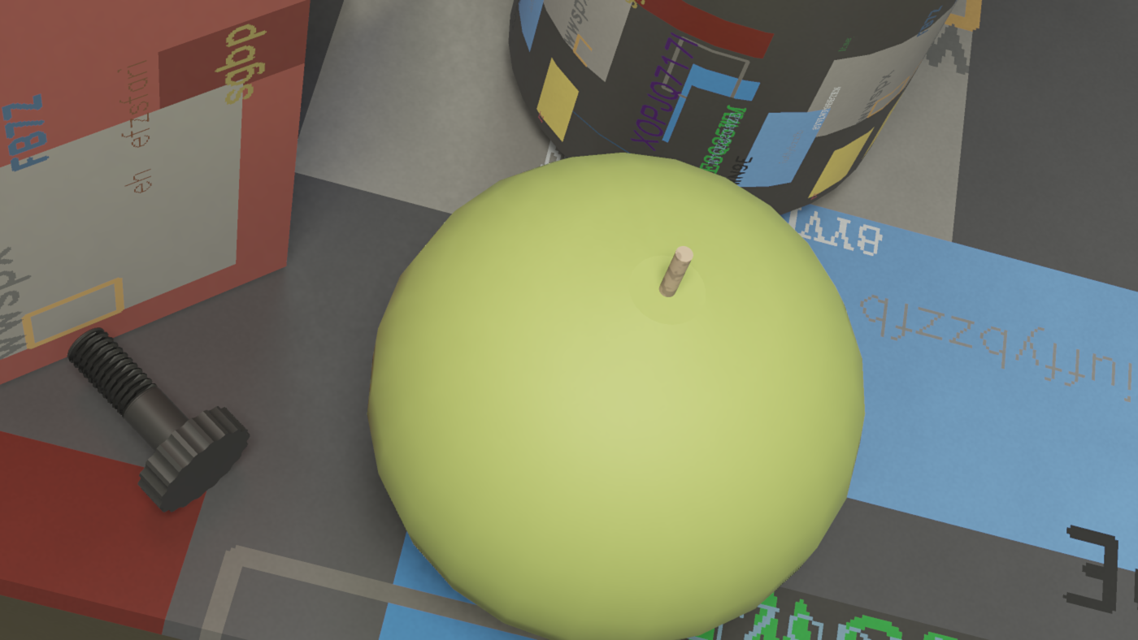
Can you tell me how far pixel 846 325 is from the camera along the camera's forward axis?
273mm

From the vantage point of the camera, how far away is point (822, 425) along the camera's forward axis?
0.857 ft

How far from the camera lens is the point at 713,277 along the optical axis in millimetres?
258

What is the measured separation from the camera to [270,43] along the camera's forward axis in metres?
0.26

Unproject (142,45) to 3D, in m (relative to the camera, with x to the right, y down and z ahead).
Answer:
(-0.059, -0.038, 0.247)

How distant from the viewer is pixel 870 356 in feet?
1.12

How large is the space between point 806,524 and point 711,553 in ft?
0.06

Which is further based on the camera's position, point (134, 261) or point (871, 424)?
point (871, 424)

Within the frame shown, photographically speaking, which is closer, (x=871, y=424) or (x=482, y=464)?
(x=482, y=464)

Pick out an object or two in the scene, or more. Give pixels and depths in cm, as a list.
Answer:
- bolt [161,425]: 29.5 cm

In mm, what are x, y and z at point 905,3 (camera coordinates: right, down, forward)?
(55, -52, 291)

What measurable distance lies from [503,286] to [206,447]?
2.51 inches

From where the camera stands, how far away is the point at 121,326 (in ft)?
1.02

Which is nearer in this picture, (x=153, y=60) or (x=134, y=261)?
(x=153, y=60)

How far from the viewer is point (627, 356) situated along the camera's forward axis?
0.25 meters

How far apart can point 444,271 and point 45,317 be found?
0.07m

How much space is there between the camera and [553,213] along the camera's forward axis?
0.26 m

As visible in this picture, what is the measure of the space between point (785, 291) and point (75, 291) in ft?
0.38
